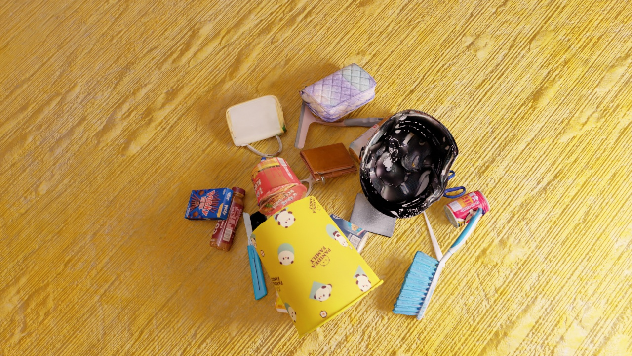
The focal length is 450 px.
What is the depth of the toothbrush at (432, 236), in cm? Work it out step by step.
Edges: (425, 211), (440, 259)
Physical size parallel to the image plane ≈ 12.9 cm
Apparent size = √((440 − 425)² + (259 − 211)²) = 50 px
Depth = focal length × physical size ÷ apparent size = 450 × 12.9 ÷ 50 = 116.1 cm
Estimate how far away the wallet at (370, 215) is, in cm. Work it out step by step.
Edges: (353, 206), (394, 228)
Physical size parallel to the image plane ≈ 12.4 cm
Apparent size = √((394 − 353)² + (228 − 206)²) = 47 px
Depth = focal length × physical size ÷ apparent size = 450 × 12.4 ÷ 47 = 118.7 cm
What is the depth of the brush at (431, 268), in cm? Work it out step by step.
Edges: (482, 208), (416, 318)
Physical size parallel to the image plane ≈ 30.9 cm
Apparent size = √((482 − 416)² + (318 − 208)²) = 128 px
Depth = focal length × physical size ÷ apparent size = 450 × 30.9 ÷ 128 = 108.6 cm
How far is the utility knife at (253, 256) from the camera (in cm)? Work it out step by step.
Edges: (247, 213), (261, 298)
Physical size parallel to the image plane ≈ 23.1 cm
Apparent size = √((261 − 247)² + (298 − 213)²) = 86 px
Depth = focal length × physical size ÷ apparent size = 450 × 23.1 ÷ 86 = 120.9 cm
